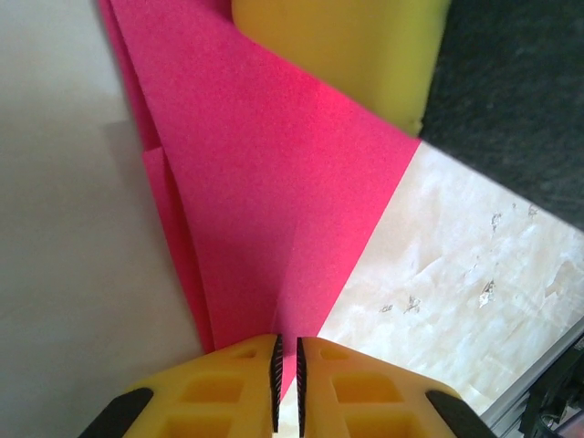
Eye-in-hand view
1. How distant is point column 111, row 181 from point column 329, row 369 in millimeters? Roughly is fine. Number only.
54
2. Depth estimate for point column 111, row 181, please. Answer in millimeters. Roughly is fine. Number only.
61
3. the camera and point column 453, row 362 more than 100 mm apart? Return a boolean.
true
